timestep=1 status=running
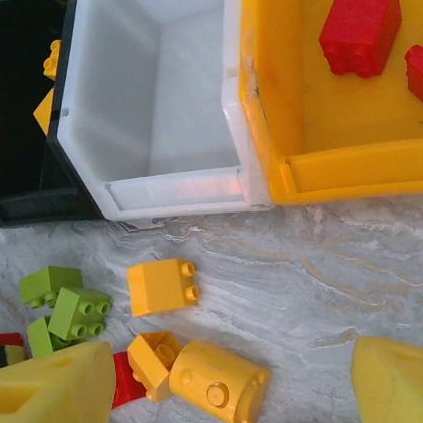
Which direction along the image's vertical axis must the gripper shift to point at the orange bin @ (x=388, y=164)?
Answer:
Up.
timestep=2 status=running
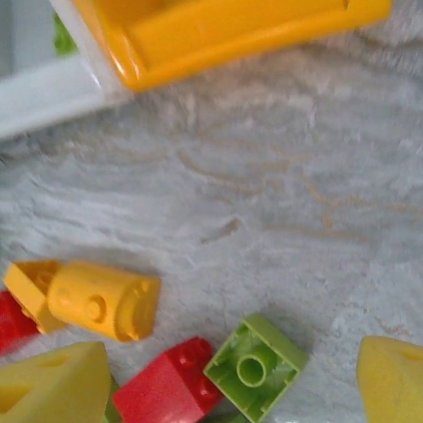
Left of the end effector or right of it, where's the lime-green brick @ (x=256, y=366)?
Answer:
Right.
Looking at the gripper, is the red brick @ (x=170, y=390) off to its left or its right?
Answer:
Left.
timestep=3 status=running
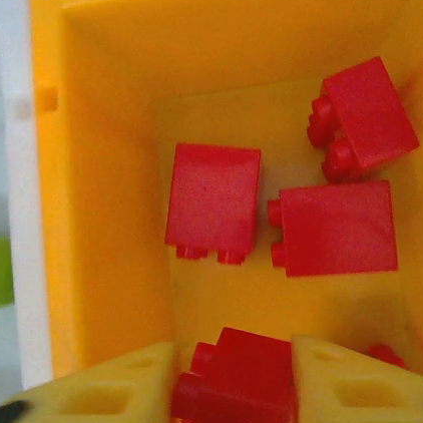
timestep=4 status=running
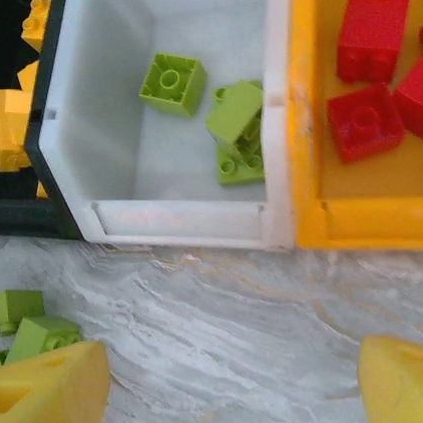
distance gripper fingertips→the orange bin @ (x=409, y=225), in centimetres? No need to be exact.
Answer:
~12 cm.
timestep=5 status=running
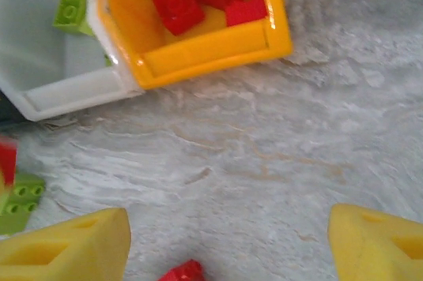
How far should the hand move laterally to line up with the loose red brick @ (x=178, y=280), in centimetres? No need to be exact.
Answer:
3 cm left.
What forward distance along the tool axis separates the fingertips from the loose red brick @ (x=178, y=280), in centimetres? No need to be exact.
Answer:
~6 cm.
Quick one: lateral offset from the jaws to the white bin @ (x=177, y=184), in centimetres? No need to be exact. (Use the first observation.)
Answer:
3 cm left.
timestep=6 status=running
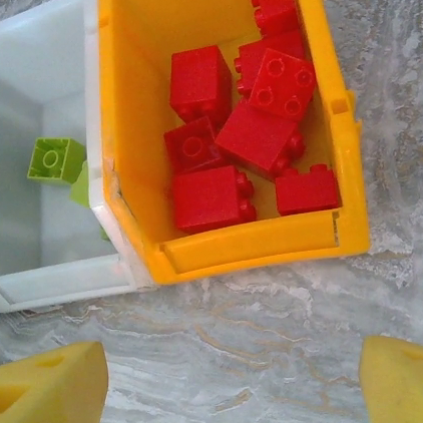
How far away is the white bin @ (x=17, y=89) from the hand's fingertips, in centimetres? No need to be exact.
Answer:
~29 cm.
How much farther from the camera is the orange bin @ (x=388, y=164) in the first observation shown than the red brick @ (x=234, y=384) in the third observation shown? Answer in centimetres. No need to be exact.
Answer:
10 cm.
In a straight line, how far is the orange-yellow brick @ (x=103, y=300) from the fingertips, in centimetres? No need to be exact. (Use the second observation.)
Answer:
~11 cm.
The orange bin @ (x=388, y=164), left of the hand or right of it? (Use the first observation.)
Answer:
Right.
